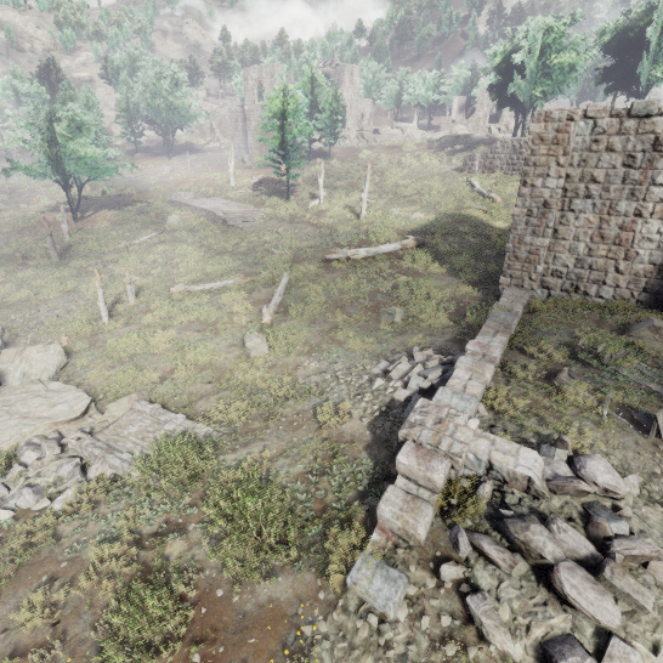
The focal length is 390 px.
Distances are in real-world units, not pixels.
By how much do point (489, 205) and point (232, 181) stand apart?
92.6 ft

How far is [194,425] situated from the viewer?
33.7ft

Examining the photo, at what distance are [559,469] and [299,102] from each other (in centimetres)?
3260

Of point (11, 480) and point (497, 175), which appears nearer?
point (11, 480)

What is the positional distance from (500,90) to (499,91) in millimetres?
134

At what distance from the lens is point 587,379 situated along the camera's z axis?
10146mm

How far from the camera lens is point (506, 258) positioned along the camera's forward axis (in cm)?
1482

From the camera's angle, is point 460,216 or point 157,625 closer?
point 157,625

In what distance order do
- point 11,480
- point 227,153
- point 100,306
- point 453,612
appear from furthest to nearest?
point 227,153, point 100,306, point 11,480, point 453,612

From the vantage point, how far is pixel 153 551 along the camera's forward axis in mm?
7213

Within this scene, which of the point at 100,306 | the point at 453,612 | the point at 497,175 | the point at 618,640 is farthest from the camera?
the point at 497,175

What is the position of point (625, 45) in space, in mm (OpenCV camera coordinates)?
(25202, -24562, 33343)

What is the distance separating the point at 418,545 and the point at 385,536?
0.57 metres

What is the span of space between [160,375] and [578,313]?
1432 centimetres

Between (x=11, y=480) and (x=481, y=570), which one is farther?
(x=11, y=480)

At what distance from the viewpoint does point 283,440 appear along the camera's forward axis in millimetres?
9508

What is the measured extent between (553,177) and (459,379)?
833 centimetres

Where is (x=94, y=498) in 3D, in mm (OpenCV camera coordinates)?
(-5184, 3628, 8438)

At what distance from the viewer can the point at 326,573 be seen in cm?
643

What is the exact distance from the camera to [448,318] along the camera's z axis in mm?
14794

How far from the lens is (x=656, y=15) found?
29339 millimetres

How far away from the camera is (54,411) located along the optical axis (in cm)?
1129

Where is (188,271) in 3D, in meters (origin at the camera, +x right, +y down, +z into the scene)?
(-8.13, -3.44, 21.82)
